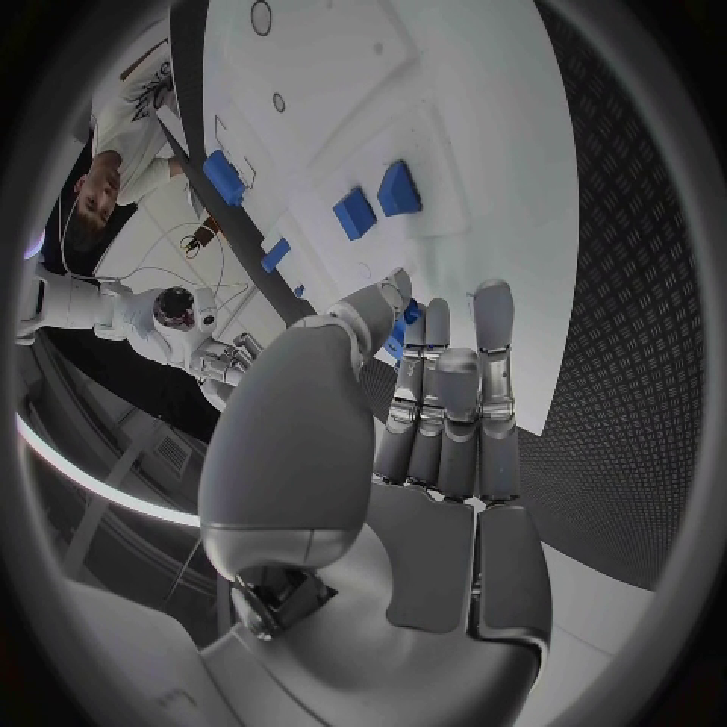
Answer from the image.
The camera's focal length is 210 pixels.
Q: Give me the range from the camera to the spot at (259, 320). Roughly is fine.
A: It's about 159 cm away.
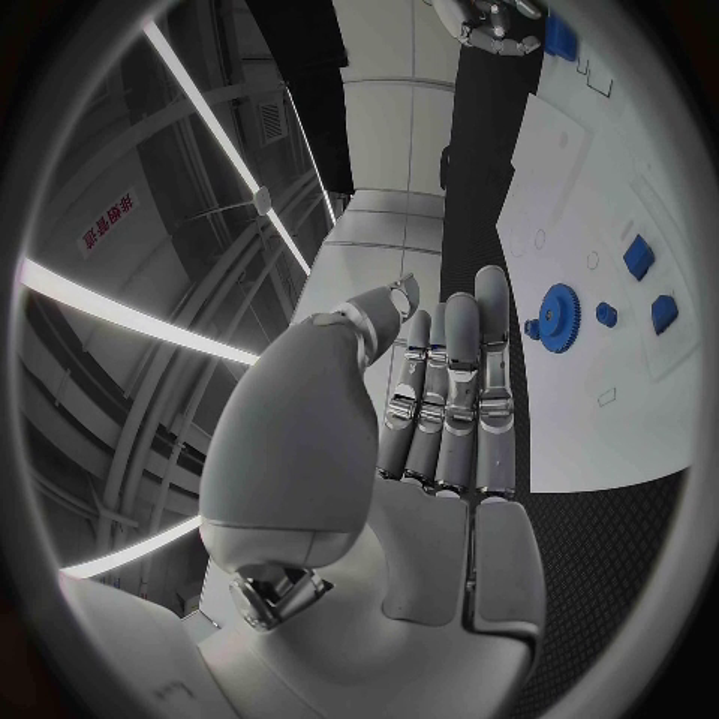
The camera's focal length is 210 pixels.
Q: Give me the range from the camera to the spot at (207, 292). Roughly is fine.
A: It's about 175 cm away.
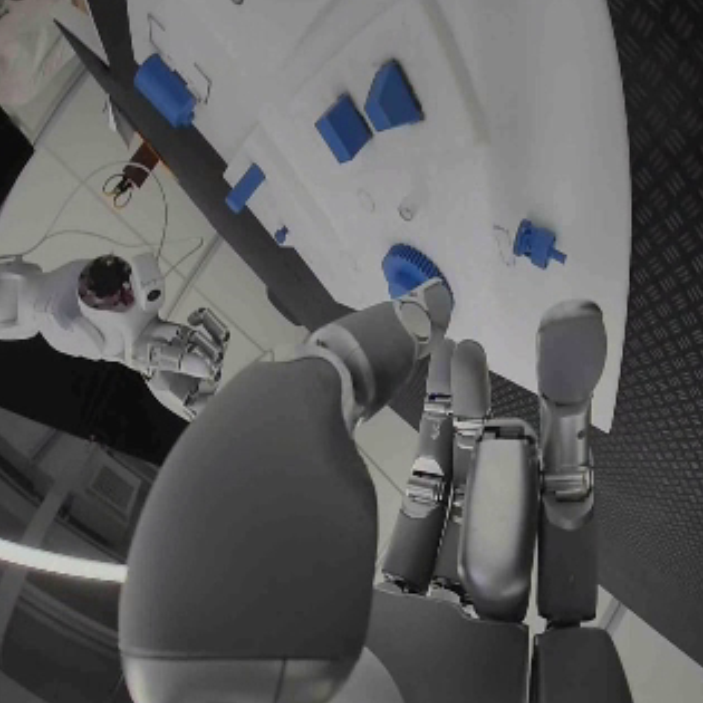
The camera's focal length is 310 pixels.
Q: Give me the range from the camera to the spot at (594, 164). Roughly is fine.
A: It's about 7 cm away.
